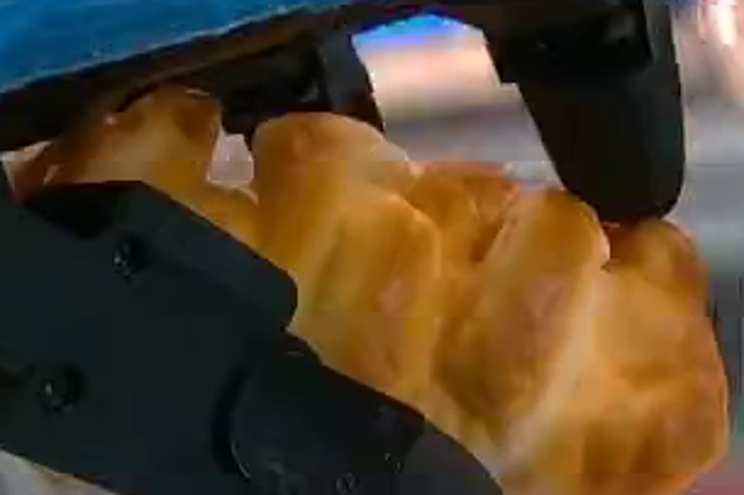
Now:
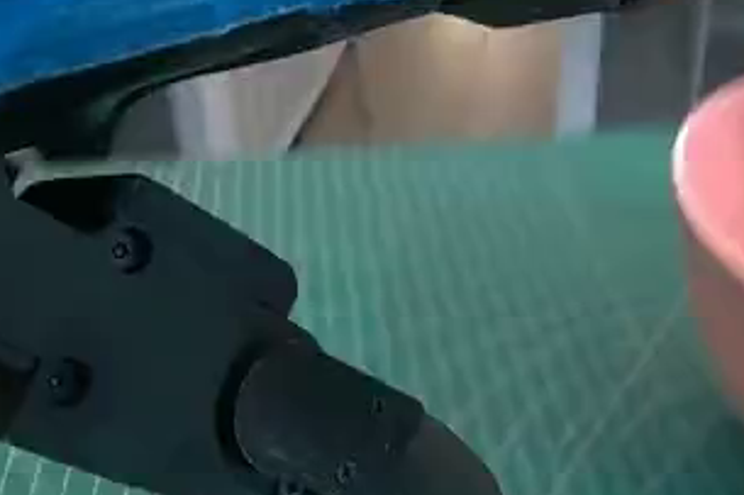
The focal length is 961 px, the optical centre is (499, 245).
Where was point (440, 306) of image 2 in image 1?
out of view
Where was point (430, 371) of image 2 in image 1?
out of view
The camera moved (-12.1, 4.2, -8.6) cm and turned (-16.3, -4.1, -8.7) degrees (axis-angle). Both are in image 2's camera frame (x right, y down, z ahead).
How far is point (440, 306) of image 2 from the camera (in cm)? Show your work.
Match in image 1: out of view, so can't triangulate
Estimated depth ≈ 36.4 cm
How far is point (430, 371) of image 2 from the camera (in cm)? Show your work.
Match in image 1: out of view, so can't triangulate
Estimated depth ≈ 33.4 cm
